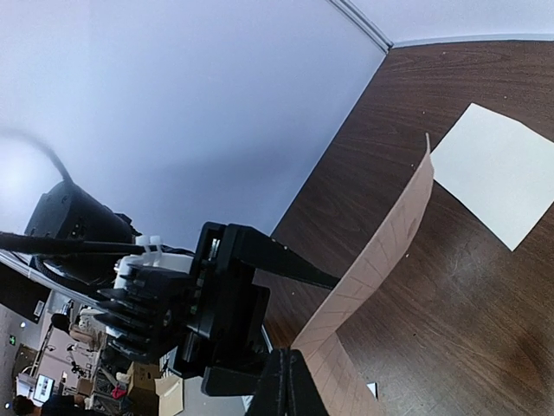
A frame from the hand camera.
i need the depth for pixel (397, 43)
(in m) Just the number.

0.632

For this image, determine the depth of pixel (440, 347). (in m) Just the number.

0.274

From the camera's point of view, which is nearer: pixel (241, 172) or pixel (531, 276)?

pixel (531, 276)

